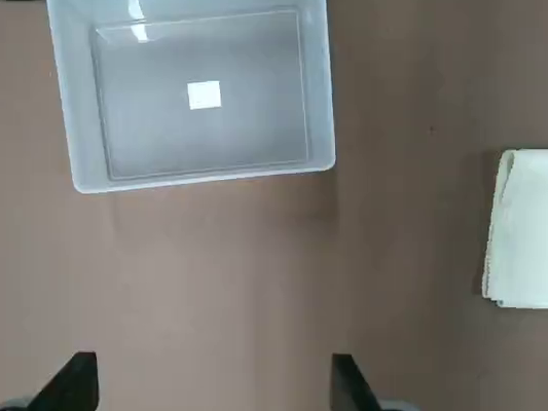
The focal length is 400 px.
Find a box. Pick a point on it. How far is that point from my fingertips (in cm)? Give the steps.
Where the fingertips would meet: at (217, 360), depth ≈ 15.6 cm
Box: at (194, 179), depth ≈ 49.7 cm
Ahead = object depth − fingertip depth = 49.7 − 15.6 = 34.1 cm
Right of the fingertips ≈ -4.6 cm
Down from the fingertips ≈ -11.5 cm
Total distance = √(ahead² + right² + down²) = √(34.1² + (-4.6)² + (-11.5)²) = 36.3 cm
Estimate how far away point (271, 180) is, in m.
0.587
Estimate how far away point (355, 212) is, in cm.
59.4
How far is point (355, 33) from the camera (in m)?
0.560
